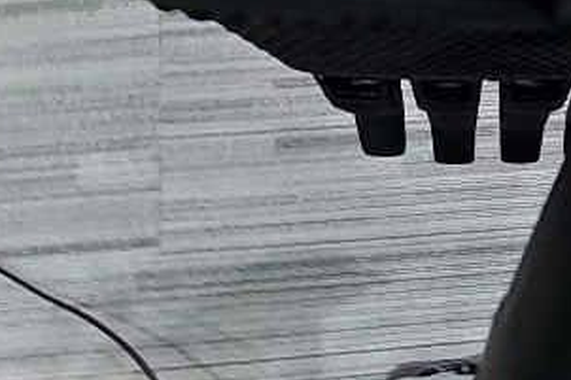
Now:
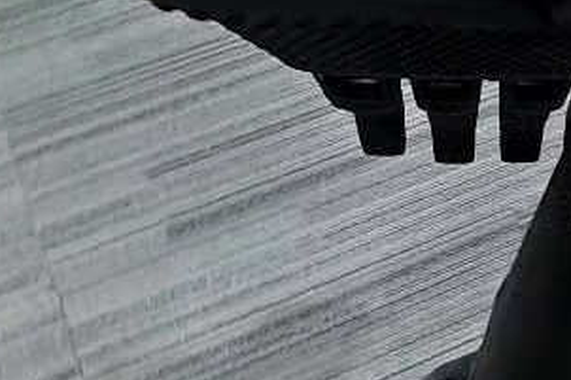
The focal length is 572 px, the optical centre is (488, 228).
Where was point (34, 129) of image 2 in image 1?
hidden
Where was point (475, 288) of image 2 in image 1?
hidden
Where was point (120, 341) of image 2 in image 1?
[201, 227]
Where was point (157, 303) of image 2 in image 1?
[245, 204]
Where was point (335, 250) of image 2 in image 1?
[420, 208]
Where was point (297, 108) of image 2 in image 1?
hidden
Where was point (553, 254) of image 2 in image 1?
on the gripper
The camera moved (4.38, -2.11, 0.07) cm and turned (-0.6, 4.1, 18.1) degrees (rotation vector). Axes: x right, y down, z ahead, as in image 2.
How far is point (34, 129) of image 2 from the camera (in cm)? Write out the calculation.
Same point in image 1: hidden, so can't triangulate
Estimated depth: about 63.6 cm
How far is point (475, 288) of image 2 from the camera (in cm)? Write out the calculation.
Same point in image 1: hidden, so can't triangulate
Estimated depth: about 63.2 cm
